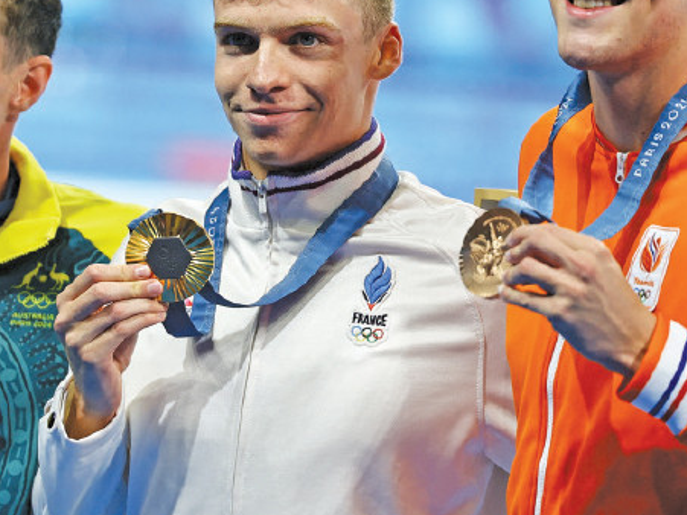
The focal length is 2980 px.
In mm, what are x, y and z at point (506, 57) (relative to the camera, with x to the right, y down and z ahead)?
(1088, -1337, 19901)

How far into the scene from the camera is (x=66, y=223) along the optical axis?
5712 millimetres

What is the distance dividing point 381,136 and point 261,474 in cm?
69

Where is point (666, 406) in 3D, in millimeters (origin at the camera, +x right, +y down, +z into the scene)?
(396, 182, 3664)

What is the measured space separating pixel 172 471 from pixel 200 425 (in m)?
0.09

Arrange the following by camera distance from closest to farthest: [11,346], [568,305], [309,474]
[568,305], [309,474], [11,346]

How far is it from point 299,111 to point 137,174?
528 inches

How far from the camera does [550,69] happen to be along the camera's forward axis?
19.9 meters

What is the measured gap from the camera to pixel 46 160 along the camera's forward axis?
18.7 meters

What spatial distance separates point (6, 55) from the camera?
563cm

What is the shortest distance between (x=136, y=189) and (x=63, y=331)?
12737 mm

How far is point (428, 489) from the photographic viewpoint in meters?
4.56

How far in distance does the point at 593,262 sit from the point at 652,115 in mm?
740

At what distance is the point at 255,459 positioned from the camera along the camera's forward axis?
15.0 ft

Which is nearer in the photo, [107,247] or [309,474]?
[309,474]

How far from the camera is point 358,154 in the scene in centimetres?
478

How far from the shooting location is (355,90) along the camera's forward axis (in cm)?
473

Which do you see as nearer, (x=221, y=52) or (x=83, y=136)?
(x=221, y=52)

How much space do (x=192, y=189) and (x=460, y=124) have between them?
291 centimetres

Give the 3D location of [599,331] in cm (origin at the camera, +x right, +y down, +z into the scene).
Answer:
(31, 9, 365)

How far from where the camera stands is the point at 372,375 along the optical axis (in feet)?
14.9

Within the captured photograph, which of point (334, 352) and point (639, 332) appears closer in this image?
point (639, 332)

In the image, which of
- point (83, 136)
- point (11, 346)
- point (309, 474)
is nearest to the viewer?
point (309, 474)
